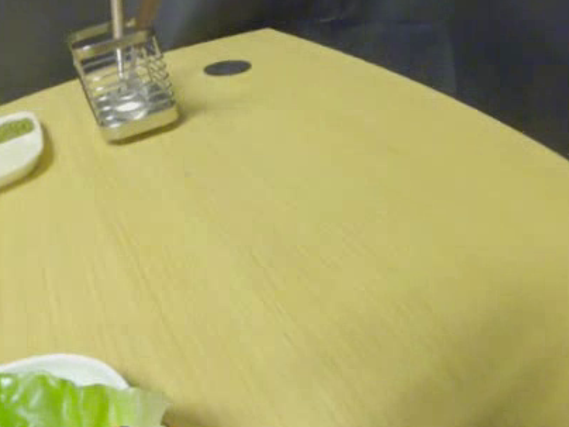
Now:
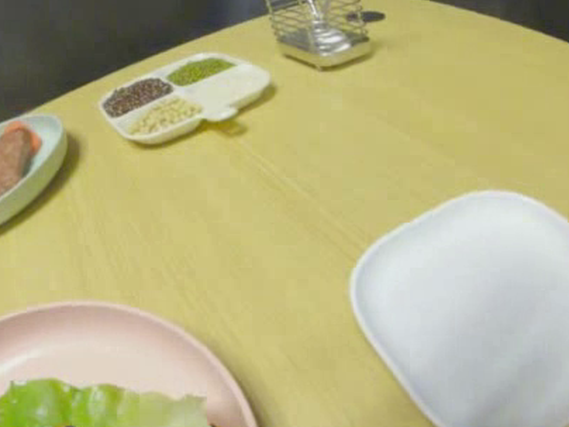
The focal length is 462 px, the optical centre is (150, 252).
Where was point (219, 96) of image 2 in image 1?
out of view
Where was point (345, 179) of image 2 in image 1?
[1, 292]
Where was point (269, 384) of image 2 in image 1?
out of view
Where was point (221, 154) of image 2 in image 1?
out of view
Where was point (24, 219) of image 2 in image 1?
out of view
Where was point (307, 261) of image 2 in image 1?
out of view
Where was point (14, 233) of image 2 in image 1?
out of view
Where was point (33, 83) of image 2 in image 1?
out of view
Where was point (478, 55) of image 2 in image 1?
[314, 125]
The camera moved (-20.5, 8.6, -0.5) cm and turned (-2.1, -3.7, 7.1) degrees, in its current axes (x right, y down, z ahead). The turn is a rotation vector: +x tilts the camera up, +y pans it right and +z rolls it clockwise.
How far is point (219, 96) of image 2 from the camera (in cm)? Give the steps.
Match in image 1: out of view, so can't triangulate
Depth by eye: about 42.1 cm
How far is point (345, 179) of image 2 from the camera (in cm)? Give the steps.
Match in image 1: (1, 292)
Lens distortion: too large to triangulate
Depth by eye: about 29.2 cm
